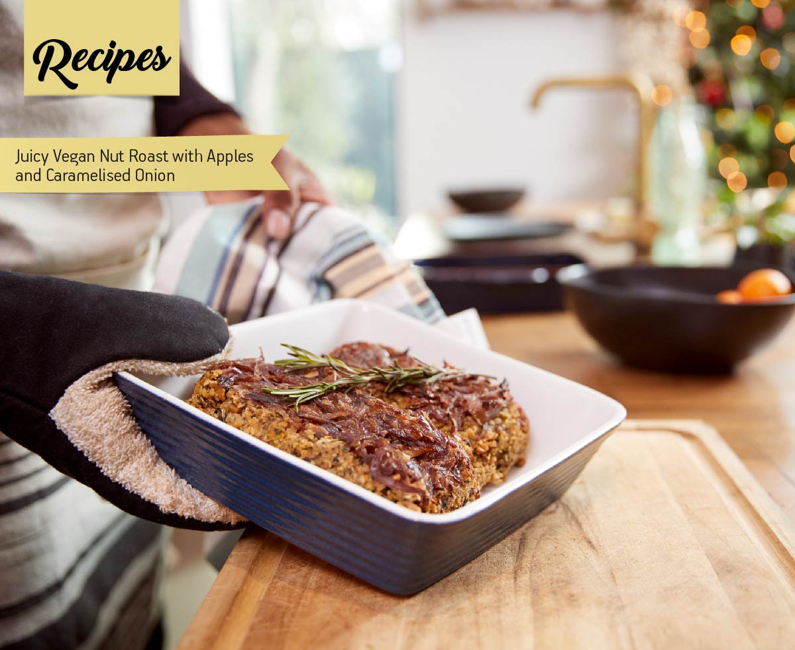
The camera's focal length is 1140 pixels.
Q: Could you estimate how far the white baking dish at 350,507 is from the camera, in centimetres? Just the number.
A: 66.8
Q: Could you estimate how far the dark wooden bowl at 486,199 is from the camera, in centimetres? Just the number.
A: 190.2
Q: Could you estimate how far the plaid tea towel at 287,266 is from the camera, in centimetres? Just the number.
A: 94.4
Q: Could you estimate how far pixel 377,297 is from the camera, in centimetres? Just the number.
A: 91.8
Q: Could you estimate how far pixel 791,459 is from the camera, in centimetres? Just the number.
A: 86.9
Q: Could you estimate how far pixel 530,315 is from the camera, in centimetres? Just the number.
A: 122.4
